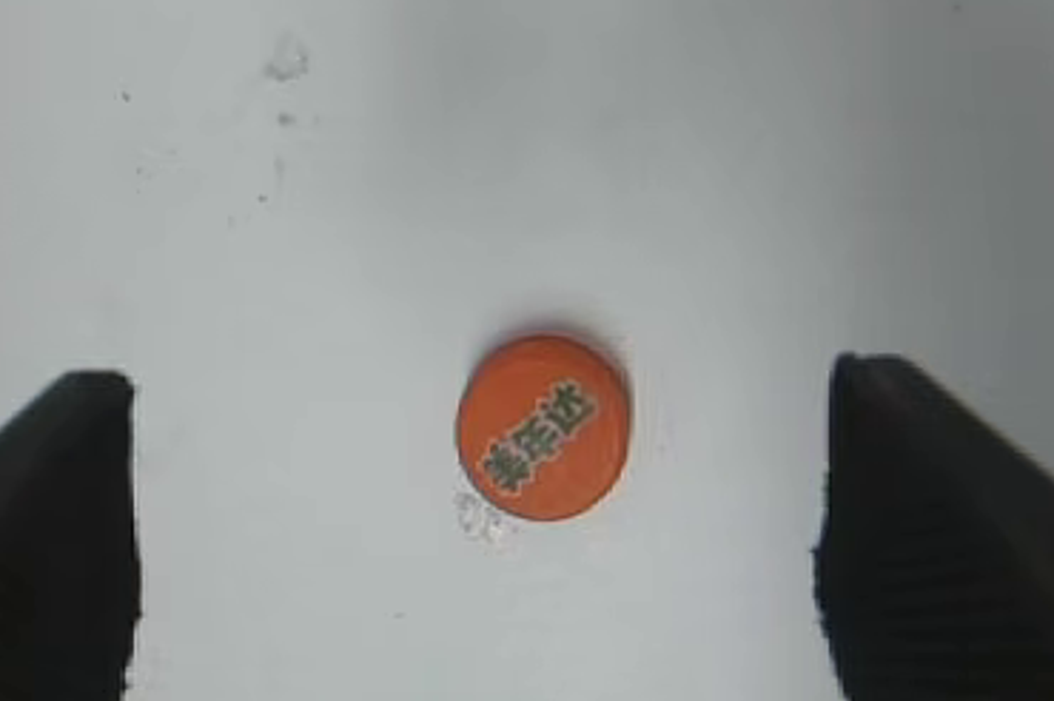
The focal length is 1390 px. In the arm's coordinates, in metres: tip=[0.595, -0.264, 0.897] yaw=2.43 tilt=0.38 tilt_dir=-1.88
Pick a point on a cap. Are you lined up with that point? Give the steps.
Cap: at (539, 426)
Where the gripper would land: (575, 277)
Error right in the image ~ -0.005 m
Error up in the image ~ -0.023 m
Image right, in the arm's axes = (cos(yaw), sin(yaw)) = (cos(2.43), sin(2.43)) = (-0.757, 0.653)
Image up, in the arm's axes = (-sin(yaw), cos(yaw)) = (-0.653, -0.757)
Move = error right * image right + error up * image up = -0.005 * (-0.757, 0.653) + (-0.023) * (-0.653, -0.757) = (0.019, 0.014) m
Target = tip + move = (0.595, -0.264) + (0.019, 0.014) = (0.614, -0.250) m
Distance to move = sqrt(0.019**2 + 0.014**2) = 0.024 m
Lined up (within 0.02 m)? 0.024 >= 0.02, so no
